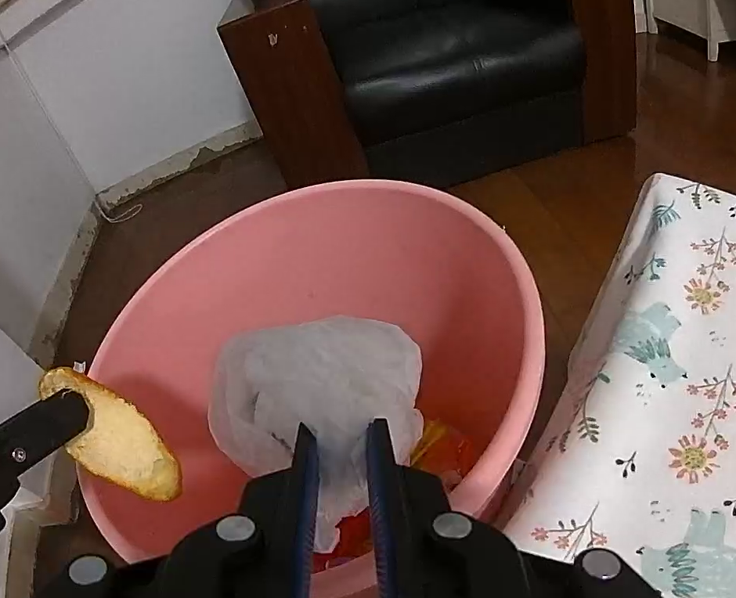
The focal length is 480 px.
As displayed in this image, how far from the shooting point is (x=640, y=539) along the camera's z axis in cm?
13.7

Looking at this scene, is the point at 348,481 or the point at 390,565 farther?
the point at 348,481

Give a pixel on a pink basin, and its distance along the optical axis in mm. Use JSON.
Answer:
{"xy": [270, 223], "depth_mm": 282}

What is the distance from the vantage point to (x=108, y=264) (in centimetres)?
137.7

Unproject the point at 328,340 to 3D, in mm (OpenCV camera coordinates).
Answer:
(-11, 12, 138)

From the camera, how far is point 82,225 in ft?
4.883

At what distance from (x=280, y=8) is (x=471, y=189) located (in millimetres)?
592

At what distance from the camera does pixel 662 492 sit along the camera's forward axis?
0.145m

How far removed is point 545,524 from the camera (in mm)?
147

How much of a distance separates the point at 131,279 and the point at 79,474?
1.223 m

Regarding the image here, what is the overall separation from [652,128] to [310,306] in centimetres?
122.7

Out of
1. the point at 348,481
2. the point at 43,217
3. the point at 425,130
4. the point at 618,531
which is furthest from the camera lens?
the point at 43,217

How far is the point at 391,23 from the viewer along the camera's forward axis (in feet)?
3.593

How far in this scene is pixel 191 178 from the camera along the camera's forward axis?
1.606 metres

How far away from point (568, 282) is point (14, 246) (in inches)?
55.45

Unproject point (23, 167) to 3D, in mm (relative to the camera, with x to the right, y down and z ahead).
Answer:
(-1084, -432, 1201)

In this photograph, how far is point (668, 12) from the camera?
1.400m

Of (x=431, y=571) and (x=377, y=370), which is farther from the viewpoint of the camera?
(x=377, y=370)

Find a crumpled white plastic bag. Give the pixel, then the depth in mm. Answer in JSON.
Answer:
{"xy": [325, 380], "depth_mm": 128}
